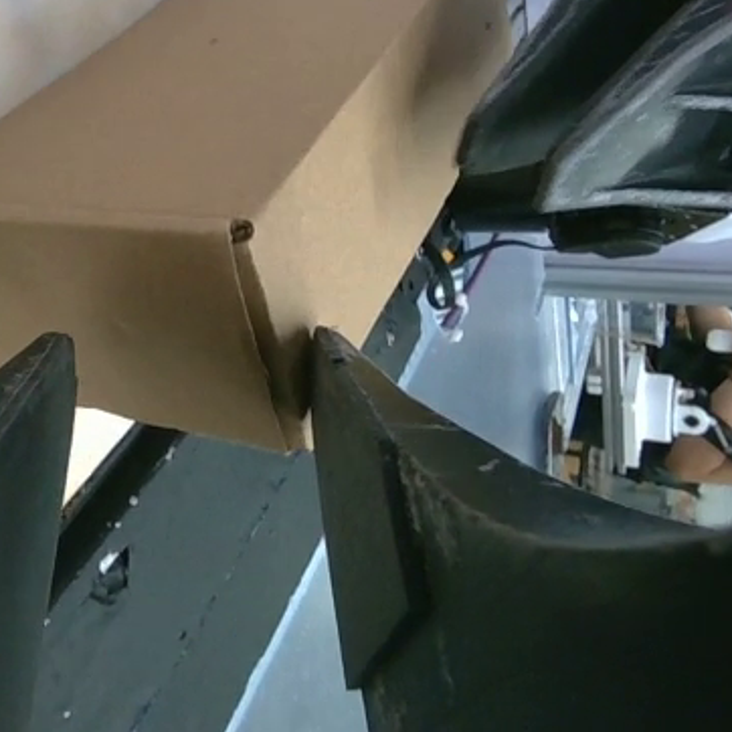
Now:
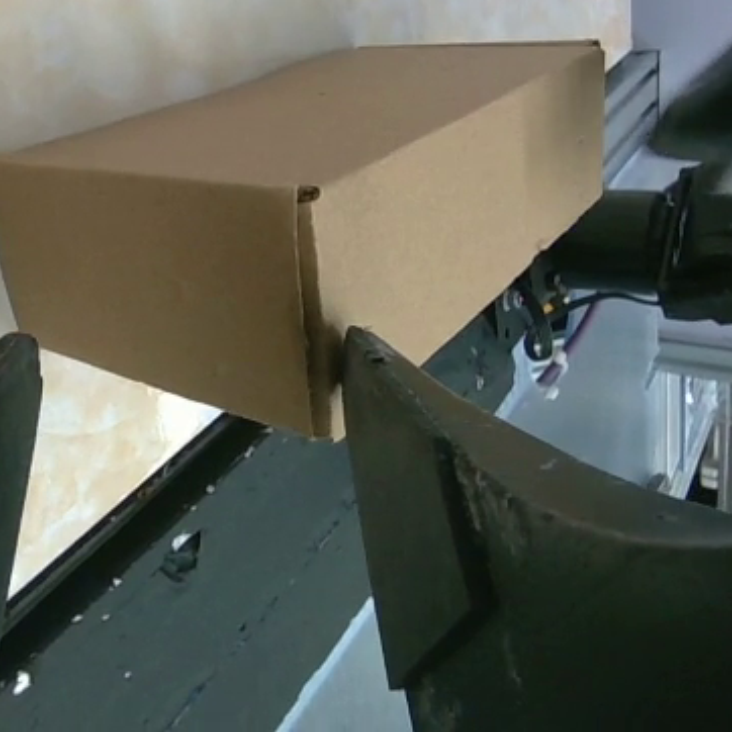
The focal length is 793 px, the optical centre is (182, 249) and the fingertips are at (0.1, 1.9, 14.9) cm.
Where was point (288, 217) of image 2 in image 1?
[226, 262]
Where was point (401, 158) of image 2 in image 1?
[320, 148]
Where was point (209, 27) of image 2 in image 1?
[77, 6]
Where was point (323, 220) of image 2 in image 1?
[262, 253]
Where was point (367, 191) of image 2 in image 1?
[297, 198]
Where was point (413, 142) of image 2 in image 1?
[330, 127]
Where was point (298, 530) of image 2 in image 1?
[228, 523]
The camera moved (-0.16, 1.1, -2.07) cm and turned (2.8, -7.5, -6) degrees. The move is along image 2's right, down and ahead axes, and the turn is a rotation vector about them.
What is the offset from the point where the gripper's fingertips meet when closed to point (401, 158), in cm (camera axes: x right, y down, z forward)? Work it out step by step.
Match in image 1: (320, 148)
Lens distortion: small
With the camera's turn undone = (320, 148) rotated by (-2.8, 7.5, 6) degrees = (437, 205)
Shift in y = 205 - 158 = 47 px
Pixels from centre = 205 - 249 = -44 px
Depth = (focal length · move down - pixels from centre · move ahead) / shift = (793 · 1.1 - (-44) · (-2.07)) / 47 = (872.3 - 91.08) / 47 = 781.22 / 47 = 16.6 cm
Right of the camera = (x - centre x) · depth / focal length = (401 - 182) · 16.6 / 793 = 4.6 cm
Down from the camera = (y - centre y) · depth / focal length = (158 - 249) · 16.6 / 793 = -1.9 cm
From the fingertips = (right, down, depth) - fingertips = (4.6, -1.9, 16.6) - (0.1, 1.9, 14.9) = (4.5, -3.8, 1.7) cm
Would closing now pinch that exact spot? no
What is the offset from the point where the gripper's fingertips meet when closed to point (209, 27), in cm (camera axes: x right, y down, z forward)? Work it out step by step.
Match in image 1: (77, 6)
Lens distortion: small
With the camera's turn undone = (77, 6) rotated by (-2.8, 7.5, 6) degrees = (205, 45)
Shift in y = 45 - 27 = 18 px
Pixels from centre = 45 - 249 = -204 px
Depth = (focal length · move down - pixels from centre · move ahead) / shift = (793 · 1.1 - (-204) · (-2.07)) / 18 = (872.3 - 422.28) / 18 = 450.02 / 18 = 25.0 cm
Right of the camera = (x - centre x) · depth / focal length = (209 - 182) · 25.0 / 793 = 0.9 cm
Down from the camera = (y - centre y) · depth / focal length = (27 - 249) · 25.0 / 793 = -7.0 cm
From the fingertips = (right, down, depth) - fingertips = (0.9, -7.0, 25.0) - (0.1, 1.9, 14.9) = (0.8, -8.9, 10.1) cm
Would closing now pinch that exact spot? no
